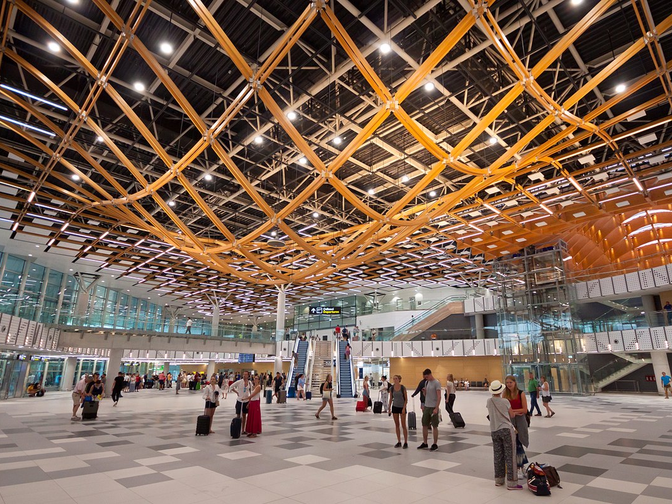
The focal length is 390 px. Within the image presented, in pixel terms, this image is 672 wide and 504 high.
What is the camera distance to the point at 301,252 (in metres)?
29.6

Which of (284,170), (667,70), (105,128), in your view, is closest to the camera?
(667,70)

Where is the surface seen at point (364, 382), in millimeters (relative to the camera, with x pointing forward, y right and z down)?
(17902, 1326, 6051)

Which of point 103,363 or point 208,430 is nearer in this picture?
point 208,430

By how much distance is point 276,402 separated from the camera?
22317 millimetres

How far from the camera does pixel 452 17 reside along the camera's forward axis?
10.2 meters

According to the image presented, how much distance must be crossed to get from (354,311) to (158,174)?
123 ft

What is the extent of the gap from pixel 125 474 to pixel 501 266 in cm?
3072

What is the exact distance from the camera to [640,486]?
5.61 meters

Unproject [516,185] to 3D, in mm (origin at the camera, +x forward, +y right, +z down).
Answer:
(18161, 8349, -3085)

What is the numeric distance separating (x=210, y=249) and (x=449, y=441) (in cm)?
1244

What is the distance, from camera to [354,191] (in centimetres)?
2101

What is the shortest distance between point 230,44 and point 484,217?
1746 cm

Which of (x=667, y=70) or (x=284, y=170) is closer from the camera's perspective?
(x=667, y=70)

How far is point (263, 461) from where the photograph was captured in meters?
7.22

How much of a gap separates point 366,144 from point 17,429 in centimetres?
1508

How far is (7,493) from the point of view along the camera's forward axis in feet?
16.3

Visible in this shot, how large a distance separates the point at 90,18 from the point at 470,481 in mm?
13712

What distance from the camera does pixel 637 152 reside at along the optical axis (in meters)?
15.8

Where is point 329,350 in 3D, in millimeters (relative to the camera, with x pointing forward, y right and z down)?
(30950, -530, 7910)

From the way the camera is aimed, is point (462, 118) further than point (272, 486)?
Yes

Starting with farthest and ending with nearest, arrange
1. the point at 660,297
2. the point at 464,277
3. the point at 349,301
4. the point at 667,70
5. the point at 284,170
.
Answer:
the point at 349,301
the point at 464,277
the point at 660,297
the point at 284,170
the point at 667,70

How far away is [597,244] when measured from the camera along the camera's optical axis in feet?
121
